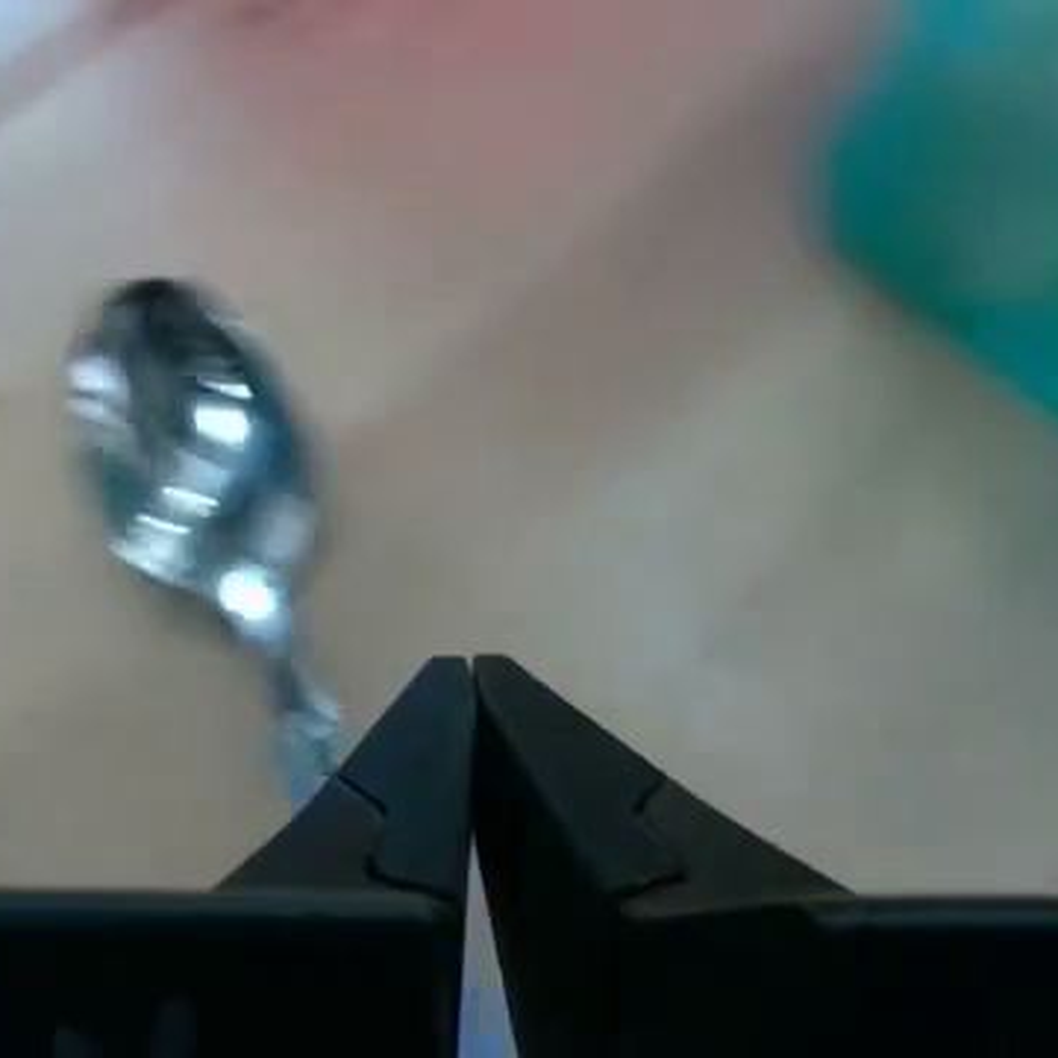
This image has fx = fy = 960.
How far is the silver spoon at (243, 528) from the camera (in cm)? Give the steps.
True size ≈ 3.0 cm
Edge pixels: (130, 563), (315, 507)
Size in the image = sqrt((315 - 130)^2 + (563 - 507)^2) = 193 px
Distance from the camera = focal length * true size / size in the image = 960 * 3.0 / 193 = 14.9 cm
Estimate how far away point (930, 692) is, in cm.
15.5
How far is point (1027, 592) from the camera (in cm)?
16.0
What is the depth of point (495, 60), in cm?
18.1
